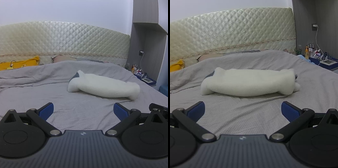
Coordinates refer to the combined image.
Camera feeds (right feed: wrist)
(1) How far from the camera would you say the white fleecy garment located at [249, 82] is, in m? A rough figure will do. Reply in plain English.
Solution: The range from the camera to the white fleecy garment located at [249, 82] is 0.47m.
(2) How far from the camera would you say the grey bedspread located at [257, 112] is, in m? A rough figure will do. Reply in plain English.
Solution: The range from the camera to the grey bedspread located at [257, 112] is 0.39m.
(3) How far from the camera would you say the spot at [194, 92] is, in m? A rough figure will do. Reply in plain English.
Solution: The range from the camera to the spot at [194, 92] is 0.58m.
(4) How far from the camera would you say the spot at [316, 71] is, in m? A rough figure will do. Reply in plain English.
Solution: The range from the camera to the spot at [316, 71] is 0.65m.
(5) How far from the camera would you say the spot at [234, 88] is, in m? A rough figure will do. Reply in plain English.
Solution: The range from the camera to the spot at [234, 88] is 0.47m.
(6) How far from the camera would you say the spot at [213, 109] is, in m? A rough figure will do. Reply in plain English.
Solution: The range from the camera to the spot at [213, 109] is 0.43m.
